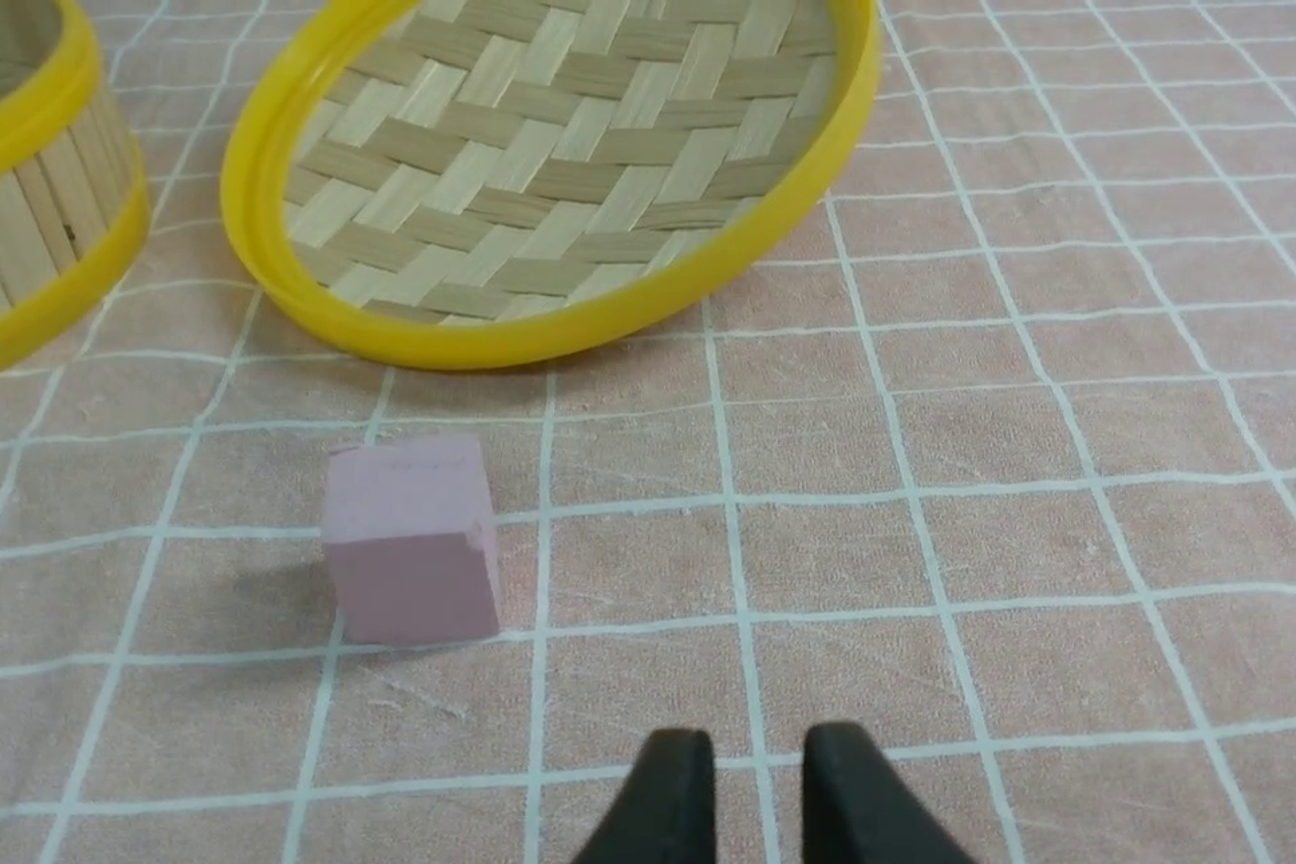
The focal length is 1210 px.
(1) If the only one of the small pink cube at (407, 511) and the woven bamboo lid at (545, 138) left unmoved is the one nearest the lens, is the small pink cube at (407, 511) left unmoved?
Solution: Yes
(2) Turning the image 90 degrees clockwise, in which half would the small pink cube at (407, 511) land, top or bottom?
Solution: Top
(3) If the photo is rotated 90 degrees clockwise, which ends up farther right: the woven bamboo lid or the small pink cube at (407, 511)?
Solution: The woven bamboo lid
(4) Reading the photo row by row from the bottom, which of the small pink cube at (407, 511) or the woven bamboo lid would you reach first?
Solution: The small pink cube
